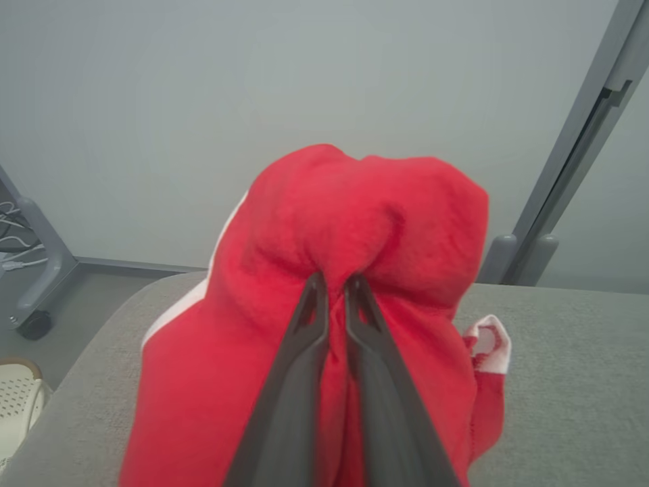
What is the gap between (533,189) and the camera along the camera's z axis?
1.688ft

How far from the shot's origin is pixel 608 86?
0.409 meters

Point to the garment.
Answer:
(349, 216)

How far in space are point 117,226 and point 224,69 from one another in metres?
0.449

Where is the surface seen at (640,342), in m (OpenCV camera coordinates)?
(0.278, 0.087, 0.266)

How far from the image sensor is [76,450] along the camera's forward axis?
8.84 inches

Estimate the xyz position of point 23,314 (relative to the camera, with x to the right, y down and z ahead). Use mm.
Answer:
(-654, 155, 723)

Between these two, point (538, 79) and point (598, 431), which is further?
point (538, 79)

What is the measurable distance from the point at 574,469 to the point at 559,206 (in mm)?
467

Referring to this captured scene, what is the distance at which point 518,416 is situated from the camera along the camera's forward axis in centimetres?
22.0

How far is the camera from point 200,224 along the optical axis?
26.81 inches

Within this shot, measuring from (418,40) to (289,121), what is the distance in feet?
0.668

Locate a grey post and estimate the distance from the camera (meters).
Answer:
(576,155), 0.478 meters

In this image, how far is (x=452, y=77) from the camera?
0.427 m

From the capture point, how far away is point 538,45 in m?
0.386

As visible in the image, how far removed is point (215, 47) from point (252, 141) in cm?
13.4

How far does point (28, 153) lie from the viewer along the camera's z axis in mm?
633

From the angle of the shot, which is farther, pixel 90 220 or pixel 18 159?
pixel 90 220

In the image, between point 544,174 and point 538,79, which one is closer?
point 538,79
